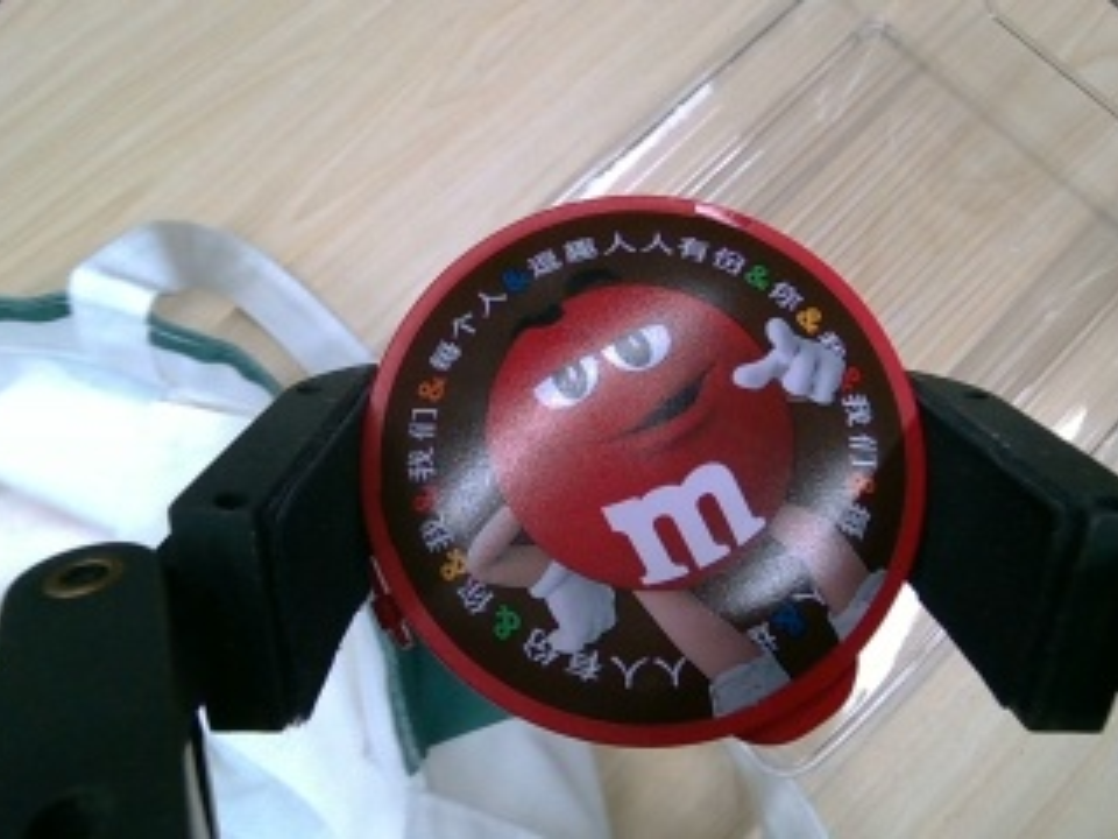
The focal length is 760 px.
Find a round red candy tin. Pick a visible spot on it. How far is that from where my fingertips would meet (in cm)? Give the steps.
Where the fingertips would meet: pixel (651, 433), depth ~ 11.2 cm
Round red candy tin: pixel (641, 466), depth ~ 8.5 cm
Forward = object depth - fingertip depth = 8.5 - 11.2 = -2.7 cm
Right of the fingertips ~ -0.3 cm
Down from the fingertips ~ 0.3 cm
Total distance = sqrt(forward**2 + right**2 + down**2) = sqrt((-2.7)**2 + (-0.3)**2 + 0.3**2) = 2.7 cm
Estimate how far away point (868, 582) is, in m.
0.09
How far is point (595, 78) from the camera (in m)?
0.32
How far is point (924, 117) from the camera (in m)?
0.31
